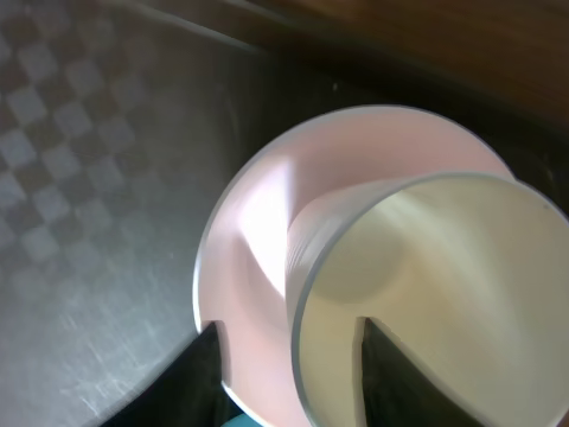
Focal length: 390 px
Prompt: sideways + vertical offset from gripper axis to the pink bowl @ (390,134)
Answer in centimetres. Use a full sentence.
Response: The end effector points straight at the pink bowl after shifting 4.1 centimeters to the right and 3.6 centimeters up.

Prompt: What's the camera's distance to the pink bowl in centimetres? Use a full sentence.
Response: The camera is separated from the pink bowl by 15.0 centimeters.

